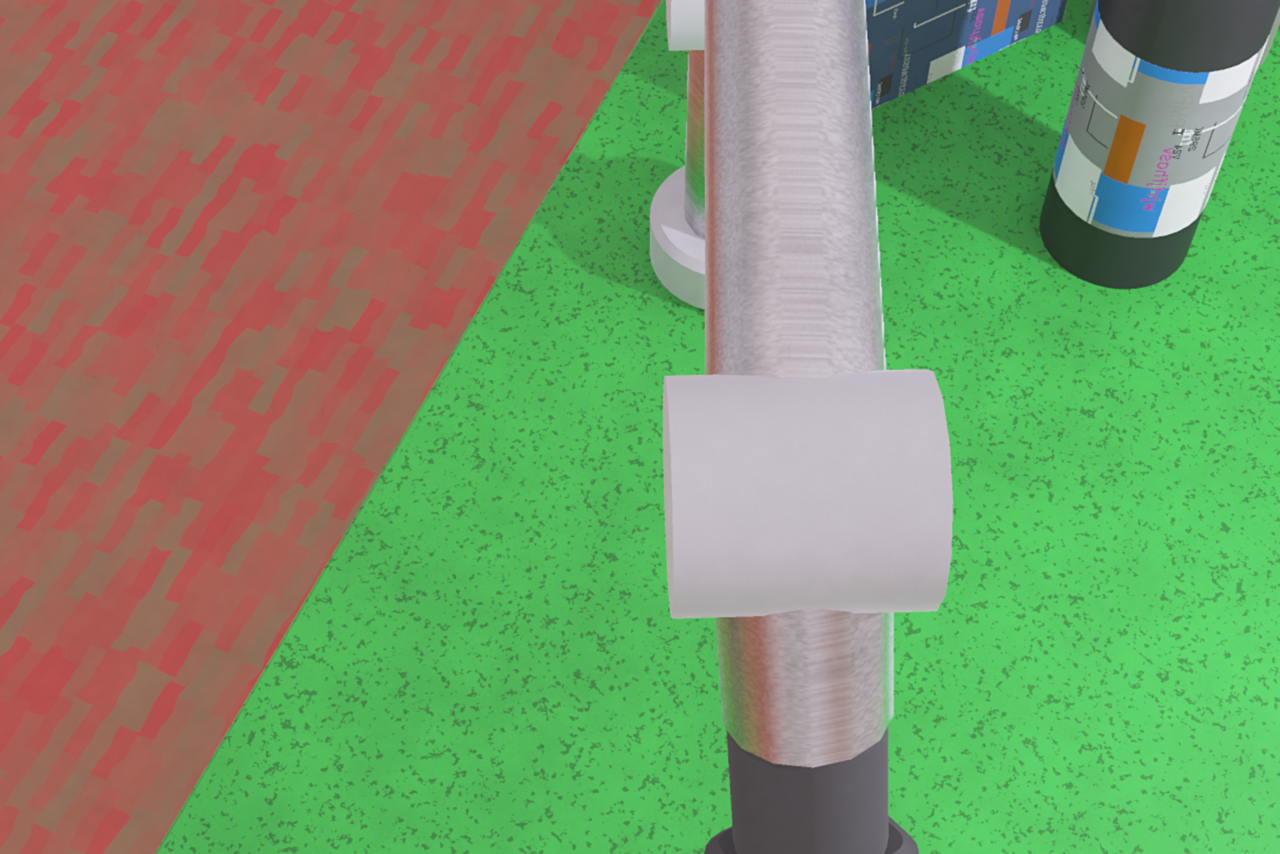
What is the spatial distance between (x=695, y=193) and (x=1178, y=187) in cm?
22.5

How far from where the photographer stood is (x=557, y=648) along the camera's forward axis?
829 millimetres

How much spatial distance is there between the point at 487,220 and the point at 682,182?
3.944 ft

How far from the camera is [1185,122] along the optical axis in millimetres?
844

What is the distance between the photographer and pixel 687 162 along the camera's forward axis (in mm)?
887

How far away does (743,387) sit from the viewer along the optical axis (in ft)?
1.489

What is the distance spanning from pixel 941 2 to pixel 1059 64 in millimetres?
96

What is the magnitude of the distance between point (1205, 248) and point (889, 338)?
174 millimetres

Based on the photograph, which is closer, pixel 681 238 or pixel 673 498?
pixel 673 498

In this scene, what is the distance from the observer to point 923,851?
776 mm

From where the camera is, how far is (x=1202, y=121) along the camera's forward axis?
2.772ft

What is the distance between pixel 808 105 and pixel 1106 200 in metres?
0.435

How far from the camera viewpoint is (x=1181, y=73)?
2.688 feet

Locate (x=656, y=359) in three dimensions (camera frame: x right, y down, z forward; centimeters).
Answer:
(0.8, -3.3, 91.7)

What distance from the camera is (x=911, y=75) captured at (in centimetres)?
100.7

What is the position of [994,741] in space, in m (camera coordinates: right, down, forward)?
(0.151, 0.134, 0.804)

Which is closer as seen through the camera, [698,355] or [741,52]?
[741,52]

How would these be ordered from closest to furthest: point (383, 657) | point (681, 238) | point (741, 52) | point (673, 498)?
point (673, 498)
point (741, 52)
point (383, 657)
point (681, 238)

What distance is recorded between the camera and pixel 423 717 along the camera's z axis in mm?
810

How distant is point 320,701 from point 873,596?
419 millimetres

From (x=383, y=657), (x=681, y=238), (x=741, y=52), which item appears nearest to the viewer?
(x=741, y=52)

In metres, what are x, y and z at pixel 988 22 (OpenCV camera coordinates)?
(0.186, -0.216, 1.009)
